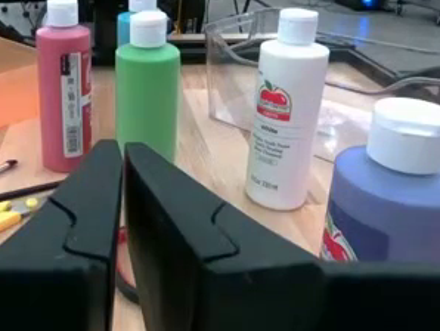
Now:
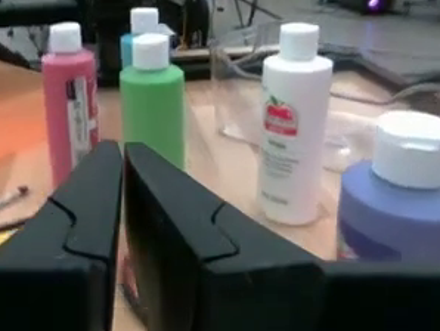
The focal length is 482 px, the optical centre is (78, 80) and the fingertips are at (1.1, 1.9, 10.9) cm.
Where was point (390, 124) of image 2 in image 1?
[388, 108]
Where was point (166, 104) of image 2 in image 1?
[160, 83]
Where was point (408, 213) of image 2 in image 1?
[400, 198]
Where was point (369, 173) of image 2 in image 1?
[364, 157]
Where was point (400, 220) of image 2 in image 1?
[392, 205]
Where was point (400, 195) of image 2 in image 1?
[393, 180]
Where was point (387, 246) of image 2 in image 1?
[377, 229]
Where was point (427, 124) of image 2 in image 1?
[426, 110]
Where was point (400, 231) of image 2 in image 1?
[392, 215]
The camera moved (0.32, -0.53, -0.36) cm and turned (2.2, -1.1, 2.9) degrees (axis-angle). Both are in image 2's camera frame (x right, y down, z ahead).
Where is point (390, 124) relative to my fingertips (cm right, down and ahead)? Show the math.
Match in image 1: (388, 108)
Lens distortion: small, but there's too little parallax to triangulate reliably
Depth ≈ 19.9 cm
Right of the camera = (x - centre x) × depth / focal length = (390 - 78) × 19.9 / 482 = 12.9 cm
Down from the camera = (y - centre y) × depth / focal length = (124 - 80) × 19.9 / 482 = 1.8 cm
Offset = (right, down, depth) - fingertips = (12.9, 1.8, 19.9) - (1.1, 1.9, 10.9) = (11.8, -0.1, 9.0) cm
Between the fingers? no
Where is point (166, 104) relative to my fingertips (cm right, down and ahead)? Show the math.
Match in image 1: (160, 83)
Lens distortion: small
With the camera's turn undone = (160, 83) rotated by (-2.2, 1.1, -2.9) degrees = (170, 97)
Disparity in y = 97 - 104 = -7 px, too small to triangulate
Depth ≈ 36.0 cm
Right of the camera = (x - centre x) × depth / focal length = (166 - 78) × 36.0 / 482 = 6.6 cm
Down from the camera = (y - centre y) × depth / focal length = (104 - 80) × 36.0 / 482 = 1.8 cm
Offset = (right, down, depth) - fingertips = (6.6, 1.8, 36.0) - (1.1, 1.9, 10.9) = (5.5, -0.1, 25.1) cm
Between the fingers? no
